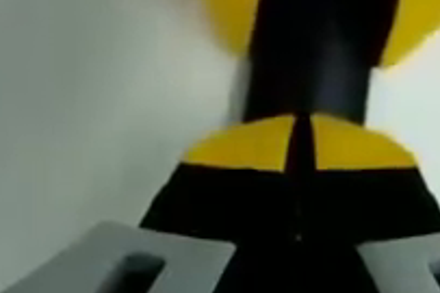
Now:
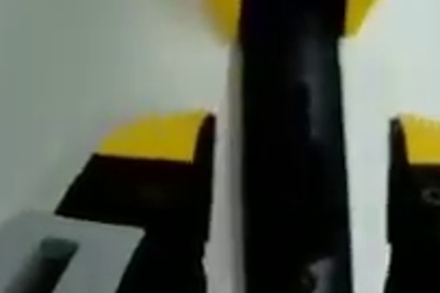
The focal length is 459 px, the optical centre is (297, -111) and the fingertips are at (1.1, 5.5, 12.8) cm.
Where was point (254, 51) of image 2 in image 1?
[264, 68]
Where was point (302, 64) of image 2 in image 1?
[321, 80]
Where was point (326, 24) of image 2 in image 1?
[359, 51]
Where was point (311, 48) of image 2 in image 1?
[335, 68]
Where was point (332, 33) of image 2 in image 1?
[366, 61]
